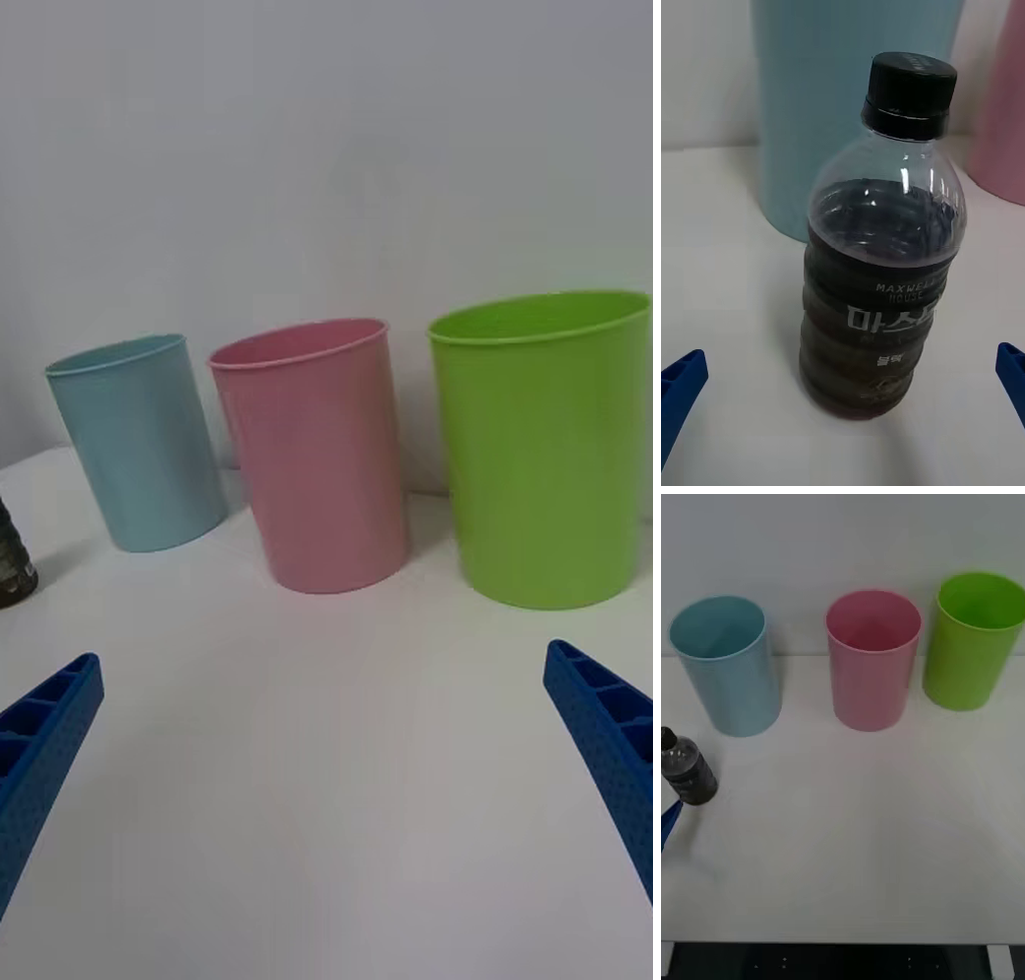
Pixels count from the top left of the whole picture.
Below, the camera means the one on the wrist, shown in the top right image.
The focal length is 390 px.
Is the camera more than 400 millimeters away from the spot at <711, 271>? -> no
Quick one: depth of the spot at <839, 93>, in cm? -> Somewhere near 25.9 centimeters.
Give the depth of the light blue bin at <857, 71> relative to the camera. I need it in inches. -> Looks like 9.8 inches.
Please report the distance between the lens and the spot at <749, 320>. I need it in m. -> The depth is 0.261 meters.
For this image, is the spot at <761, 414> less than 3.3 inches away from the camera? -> no
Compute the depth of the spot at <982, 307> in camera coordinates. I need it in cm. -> 28.7 centimeters.
